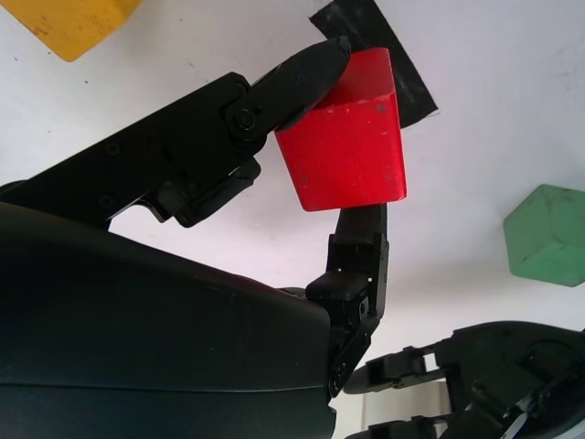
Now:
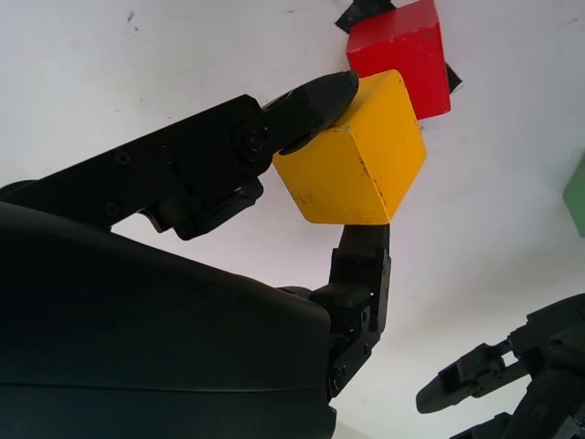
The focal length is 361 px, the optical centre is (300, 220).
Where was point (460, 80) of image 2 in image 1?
[436, 108]
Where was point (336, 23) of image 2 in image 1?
[311, 18]
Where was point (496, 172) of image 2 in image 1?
[450, 193]
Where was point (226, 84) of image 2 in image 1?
[165, 59]
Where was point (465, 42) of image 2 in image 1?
[452, 70]
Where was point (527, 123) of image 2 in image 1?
[491, 156]
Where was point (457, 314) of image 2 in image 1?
[386, 293]
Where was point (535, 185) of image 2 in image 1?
[482, 208]
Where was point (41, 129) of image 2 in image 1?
out of view
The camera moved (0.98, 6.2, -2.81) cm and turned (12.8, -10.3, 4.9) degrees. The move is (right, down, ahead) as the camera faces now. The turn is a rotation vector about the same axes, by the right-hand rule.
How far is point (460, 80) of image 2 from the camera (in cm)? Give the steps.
Same point in image 1: (436, 108)
Lens distortion: small
With the camera's turn undone = (436, 108) rotated by (-12.8, 10.3, -4.9) degrees = (500, 172)
Shift in y = 172 - 80 = 92 px
Pixels from centre = 172 - 220 = -48 px
Depth = (focal length * move down - pixels from centre * move ahead) / shift = (361 * 6.2 - (-48) * (-2.81)) / 92 = (2238.2 - 134.88) / 92 = 2103.32 / 92 = 22.9 cm
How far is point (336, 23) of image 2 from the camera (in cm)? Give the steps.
Same point in image 1: (311, 18)
Lens distortion: small
With the camera's turn undone = (311, 18) rotated by (-12.8, 10.3, -4.9) degrees = (360, 108)
Shift in y = 108 - 23 = 85 px
Pixels from centre = 108 - 220 = -112 px
Depth = (focal length * move down - pixels from centre * move ahead) / shift = (361 * 6.2 - (-112) * (-2.81)) / 85 = (2238.2 - 314.72) / 85 = 1923.48 / 85 = 22.6 cm
